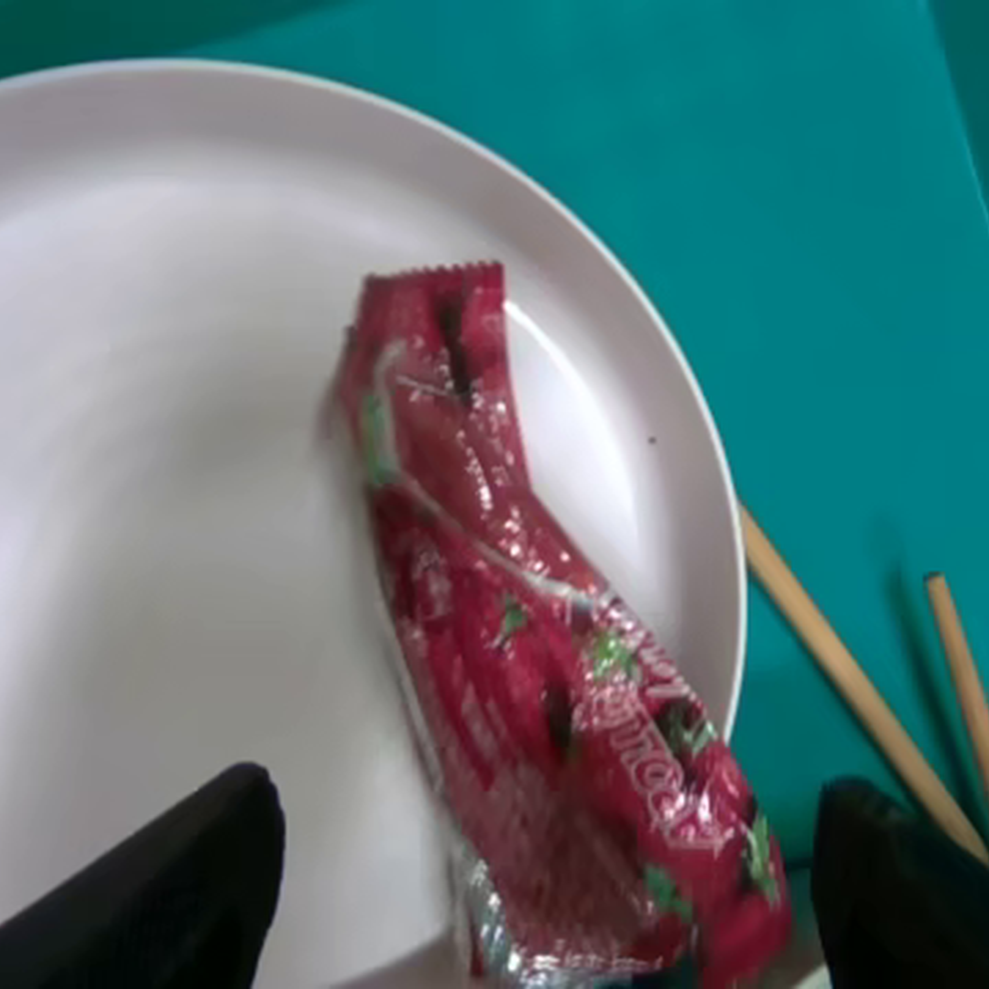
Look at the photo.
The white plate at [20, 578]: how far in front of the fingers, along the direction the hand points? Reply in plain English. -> Looks like 6.5 cm.
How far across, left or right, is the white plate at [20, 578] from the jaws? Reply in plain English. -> Probably 9.5 cm left.
